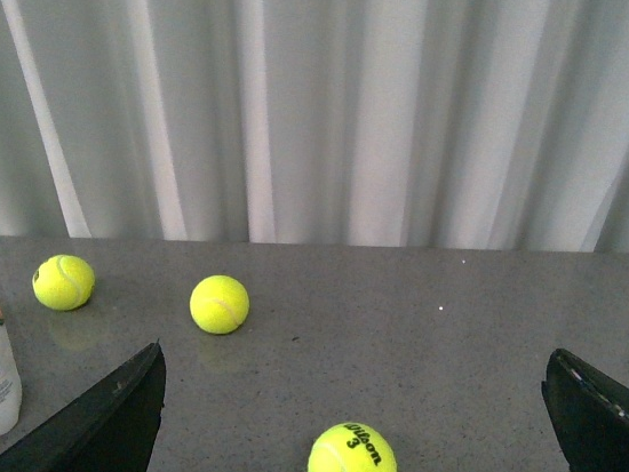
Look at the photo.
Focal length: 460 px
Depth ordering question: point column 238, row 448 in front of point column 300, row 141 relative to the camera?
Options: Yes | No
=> Yes
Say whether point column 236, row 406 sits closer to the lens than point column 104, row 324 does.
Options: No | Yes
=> Yes
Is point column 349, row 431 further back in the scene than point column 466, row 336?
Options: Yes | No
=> No
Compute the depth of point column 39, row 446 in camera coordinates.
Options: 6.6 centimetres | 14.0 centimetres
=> 6.6 centimetres
